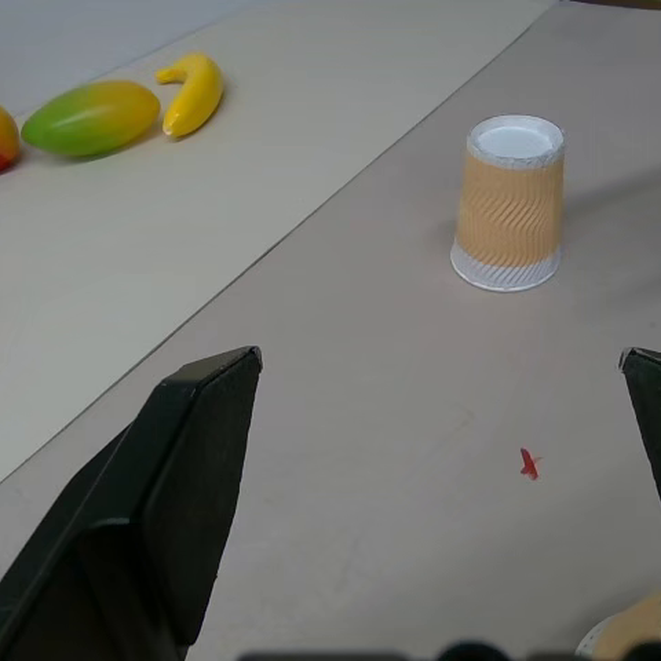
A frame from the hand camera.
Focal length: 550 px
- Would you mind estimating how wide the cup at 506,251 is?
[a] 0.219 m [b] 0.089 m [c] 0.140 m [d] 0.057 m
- [d]
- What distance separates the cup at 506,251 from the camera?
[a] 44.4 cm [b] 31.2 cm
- [b]
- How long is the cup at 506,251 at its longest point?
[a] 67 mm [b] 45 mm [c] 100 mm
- [c]
